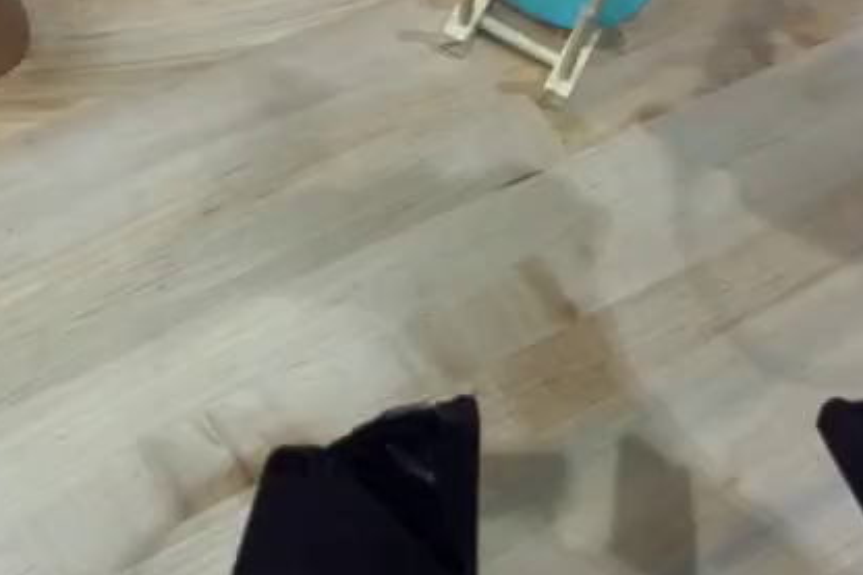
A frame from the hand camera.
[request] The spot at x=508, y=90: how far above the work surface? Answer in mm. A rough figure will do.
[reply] 0
